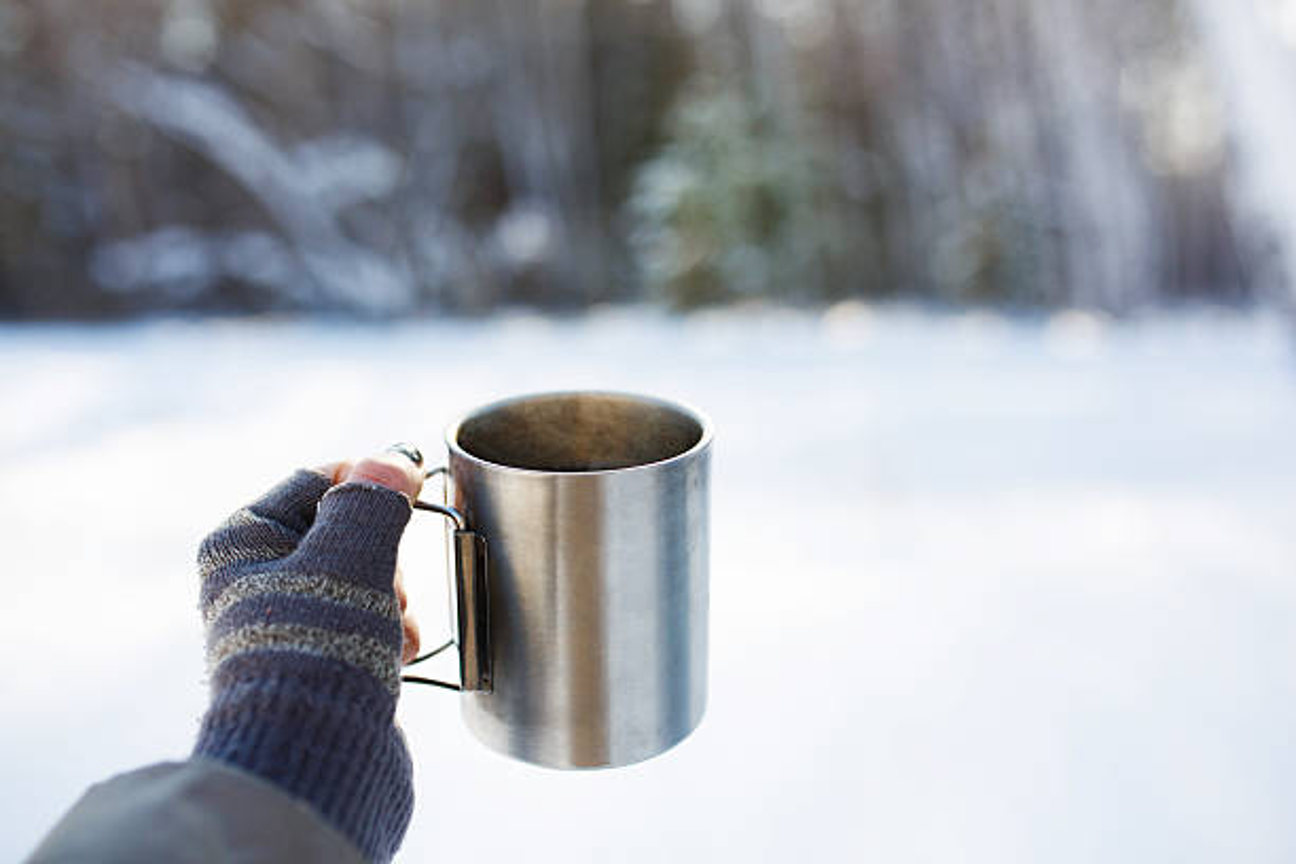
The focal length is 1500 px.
### Depth-wise, which is further back, the spot at (915, 653) or the metal mug at (579, 574)?
A) the spot at (915, 653) B) the metal mug at (579, 574)
A) the spot at (915, 653)

### How far is the spot at (1150, 735) from me, looking through this camera?
A) 19.8 inches B) 38.4 inches
A) 19.8 inches

### Please report the distance between the lens and the mug handle.
A) 3.7 inches B) 8.1 inches C) 17.3 inches D) 1.7 inches
C) 17.3 inches

